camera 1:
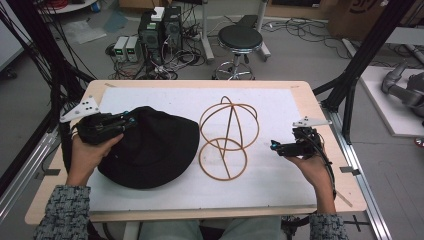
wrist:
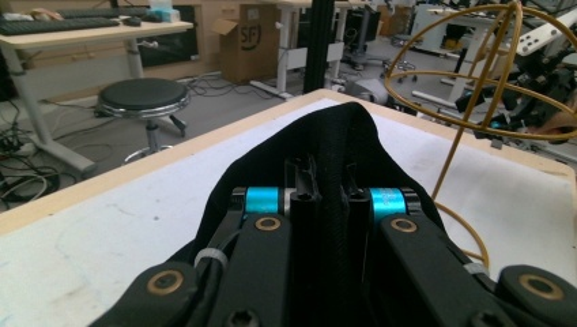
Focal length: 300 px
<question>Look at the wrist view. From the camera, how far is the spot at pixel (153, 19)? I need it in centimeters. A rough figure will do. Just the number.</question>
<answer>151</answer>
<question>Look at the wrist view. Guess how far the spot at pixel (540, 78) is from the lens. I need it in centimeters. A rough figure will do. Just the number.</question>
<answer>38</answer>
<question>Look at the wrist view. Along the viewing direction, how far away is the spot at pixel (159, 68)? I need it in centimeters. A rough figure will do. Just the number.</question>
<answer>253</answer>
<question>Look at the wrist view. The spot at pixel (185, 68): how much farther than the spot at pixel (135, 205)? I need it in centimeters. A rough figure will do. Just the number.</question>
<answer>232</answer>
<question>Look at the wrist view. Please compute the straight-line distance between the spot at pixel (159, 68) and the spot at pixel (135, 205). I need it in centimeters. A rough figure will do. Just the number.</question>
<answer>249</answer>
